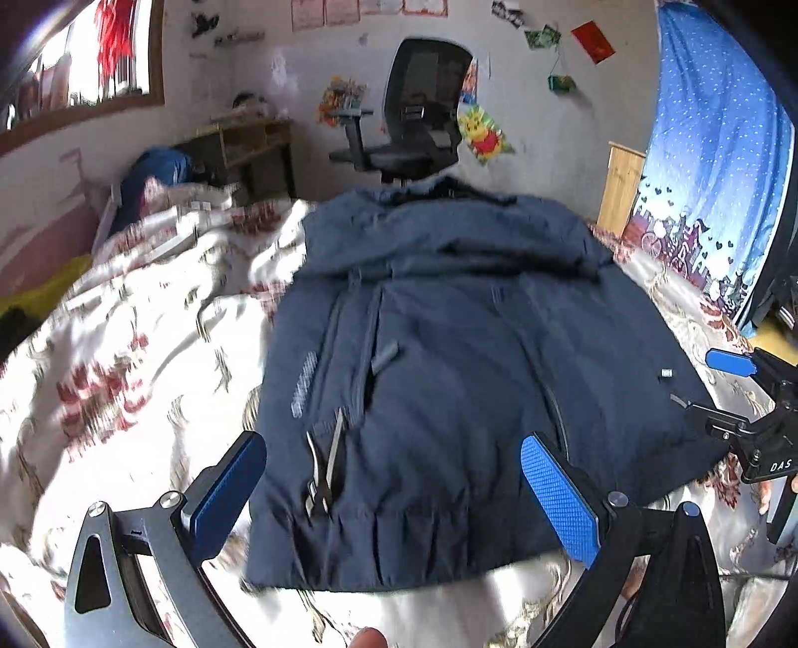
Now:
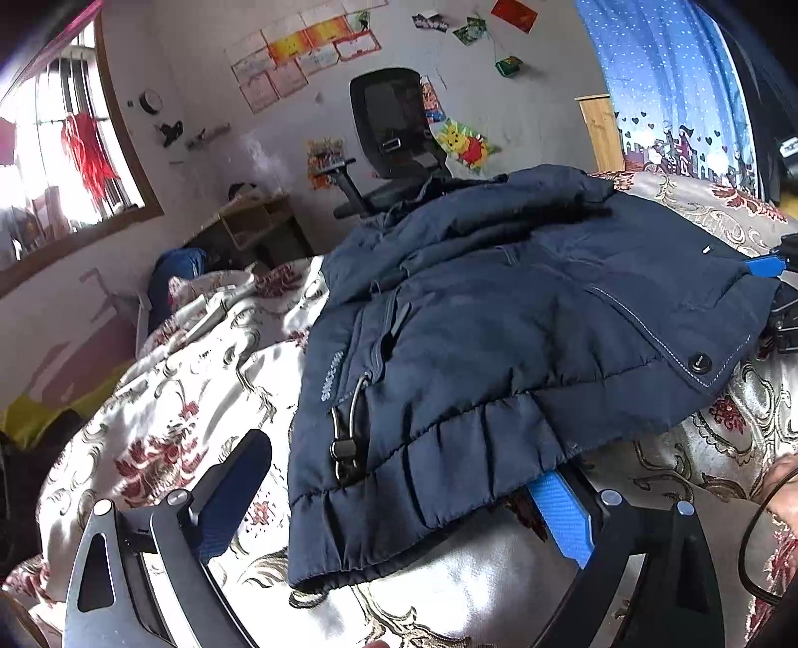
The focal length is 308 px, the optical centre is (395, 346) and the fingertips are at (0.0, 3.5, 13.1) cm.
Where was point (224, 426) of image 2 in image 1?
[174, 376]
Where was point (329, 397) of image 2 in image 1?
[302, 414]
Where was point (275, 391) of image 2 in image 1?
[232, 354]
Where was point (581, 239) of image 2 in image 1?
[563, 307]
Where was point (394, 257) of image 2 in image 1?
[384, 253]
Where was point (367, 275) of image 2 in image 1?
[352, 258]
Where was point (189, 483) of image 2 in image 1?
[131, 431]
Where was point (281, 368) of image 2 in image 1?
[242, 329]
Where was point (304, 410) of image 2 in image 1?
[274, 415]
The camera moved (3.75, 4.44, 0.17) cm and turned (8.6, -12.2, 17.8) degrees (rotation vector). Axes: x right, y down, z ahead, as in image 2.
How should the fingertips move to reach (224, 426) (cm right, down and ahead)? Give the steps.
In image 1: (174, 376)
Lens distortion: too large to triangulate
Depth ≈ 27.6 cm
Right of the camera ≈ -17.7 cm
Down from the camera ≈ 8.3 cm
Offset = (right, down, depth) − fingertips = (-17.7, 8.3, 27.6) − (0.0, 3.5, 13.1) = (-17.7, 4.8, 14.5) cm
Between the fingers? no
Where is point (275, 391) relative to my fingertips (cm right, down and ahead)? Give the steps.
In image 1: (232, 354)
Lens distortion: too large to triangulate
Depth ≈ 29.3 cm
Right of the camera ≈ -12.2 cm
Down from the camera ≈ 4.5 cm
Offset = (right, down, depth) − fingertips = (-12.2, 4.5, 29.3) − (0.0, 3.5, 13.1) = (-12.2, 1.0, 16.2) cm
Between the fingers? no
